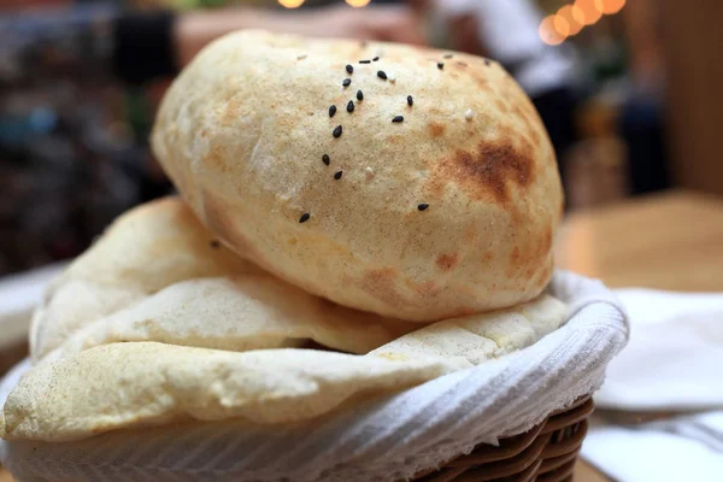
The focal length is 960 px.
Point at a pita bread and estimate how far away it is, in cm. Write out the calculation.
Location: (380, 162)
Endpoints: (163, 107), (553, 230)
Apparent size = √((553 − 163)² + (230 − 107)²) = 409 px
Real size ≈ 13.0 cm
Distance from the camera = focal length × real size ÷ apparent size = 960 × 13.0 ÷ 409 = 30.5 cm
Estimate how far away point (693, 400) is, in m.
0.359
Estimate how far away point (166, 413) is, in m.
0.261
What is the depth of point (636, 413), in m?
0.363
